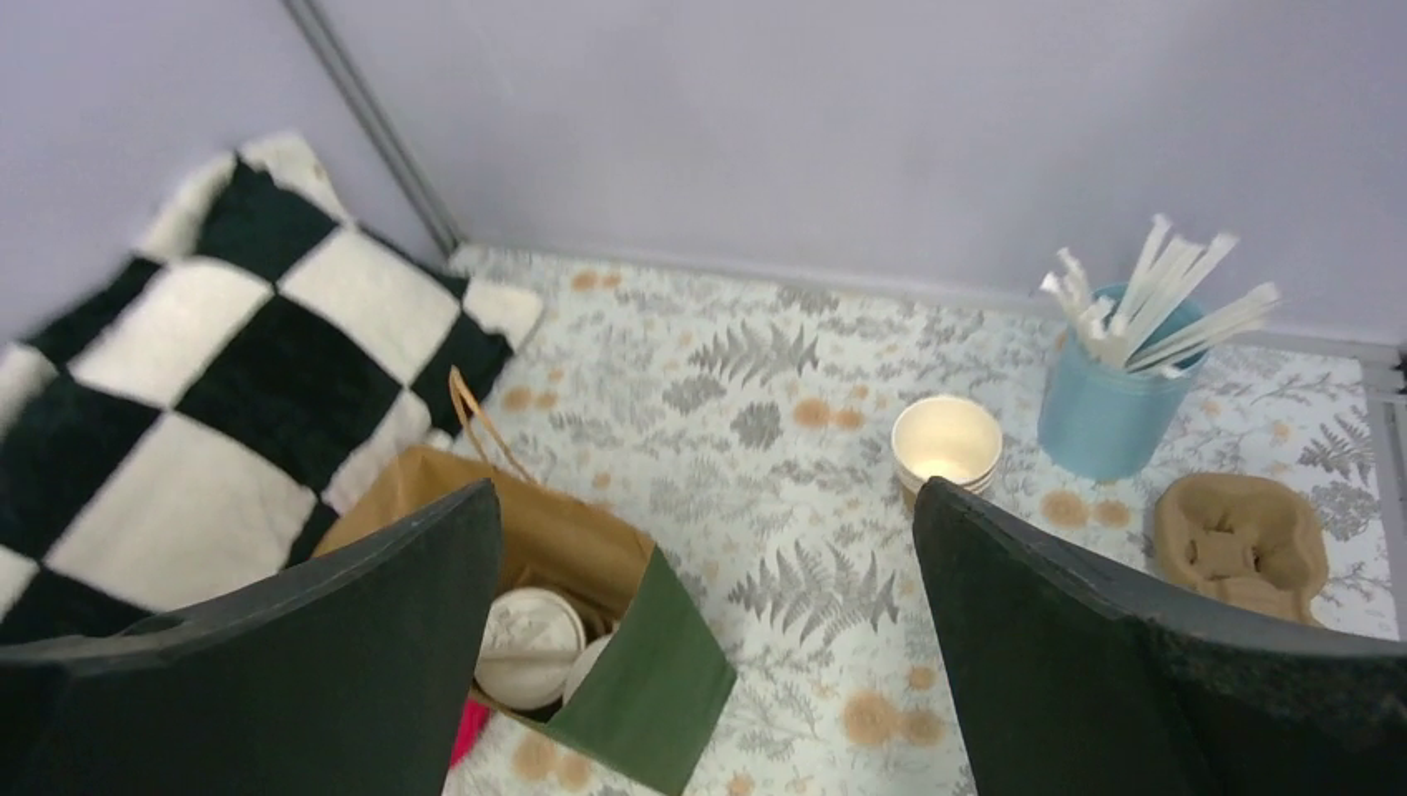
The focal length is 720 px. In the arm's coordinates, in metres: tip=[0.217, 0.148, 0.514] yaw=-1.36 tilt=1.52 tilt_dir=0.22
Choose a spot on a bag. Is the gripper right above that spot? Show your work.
Bag: at (637, 720)
Going straight down, the gripper lands: below the image
Offset right in the image ≈ -0.116 m
Offset up in the image ≈ 0.038 m
Image right, in the arm's axes = (cos(yaw), sin(yaw)) = (cos(-1.36), sin(-1.36)) = (0.209, -0.978)
Image up, in the arm's axes = (-sin(yaw), cos(yaw)) = (0.978, 0.209)
Move = offset right * image right + offset up * image up = -0.116 * (0.209, -0.978) + 0.038 * (0.978, 0.209) = (0.013, 0.121) m
New position = tip + move = (0.217, 0.148) + (0.013, 0.121) = (0.230, 0.269) m
Length of the move = sqrt(0.013^2 + 0.121^2) = 0.122 m
Lined up (within 0.02 m)? 0.122 >= 0.02, so no
